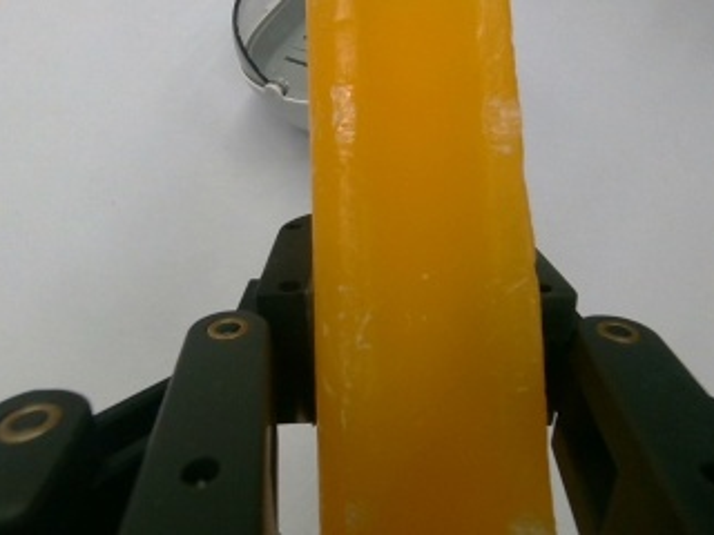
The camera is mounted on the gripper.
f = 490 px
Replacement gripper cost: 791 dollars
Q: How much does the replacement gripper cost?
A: The replacement gripper costs 791 dollars.
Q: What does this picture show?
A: A black gripper is holding a long, glossy orange block above a pale surface.
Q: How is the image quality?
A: Slightly soft and grainy
Q: The surface at (692, 174) and the point located at (422, 277): which of them is farther from the lens?
A: surface at (692, 174)
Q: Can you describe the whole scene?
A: A glossy orange block with pale scuff marks fills the middle of the view, held between the black jaws of a gripper. Behind it, a rounded grey and white object with a dark rim is partly hidden at the top. The background is a plain, pale surface.
